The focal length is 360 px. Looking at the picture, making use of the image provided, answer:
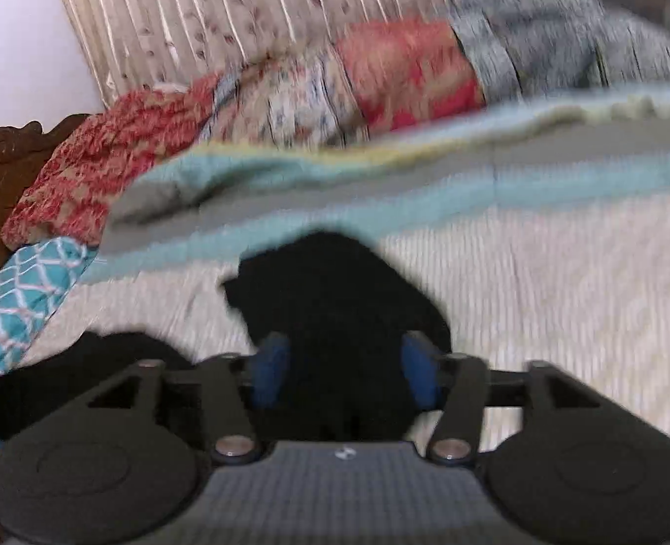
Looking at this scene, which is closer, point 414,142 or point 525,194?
point 525,194

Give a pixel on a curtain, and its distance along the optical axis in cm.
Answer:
(203,0), 99.1 cm

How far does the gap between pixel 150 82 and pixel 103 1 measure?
18.03 inches

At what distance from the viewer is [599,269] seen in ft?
0.812

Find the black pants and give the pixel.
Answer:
(336, 291)

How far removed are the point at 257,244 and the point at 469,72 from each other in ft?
1.506

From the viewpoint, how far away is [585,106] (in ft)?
1.464

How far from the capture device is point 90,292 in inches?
25.09

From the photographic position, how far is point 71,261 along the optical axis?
0.740 metres

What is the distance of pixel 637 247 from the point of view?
0.241 metres

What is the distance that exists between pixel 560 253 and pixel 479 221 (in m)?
0.095

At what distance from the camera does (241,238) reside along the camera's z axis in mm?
544

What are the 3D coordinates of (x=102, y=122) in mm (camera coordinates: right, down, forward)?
(-804, -501, 997)

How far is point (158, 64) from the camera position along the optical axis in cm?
116.3

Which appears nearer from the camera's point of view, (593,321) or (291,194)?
(593,321)

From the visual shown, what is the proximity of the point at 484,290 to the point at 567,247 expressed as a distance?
0.093m

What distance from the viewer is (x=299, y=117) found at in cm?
62.0

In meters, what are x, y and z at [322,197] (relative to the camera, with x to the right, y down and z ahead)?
(-0.018, -0.114, 0.548)

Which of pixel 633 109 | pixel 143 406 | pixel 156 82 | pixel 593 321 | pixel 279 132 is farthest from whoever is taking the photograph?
pixel 156 82
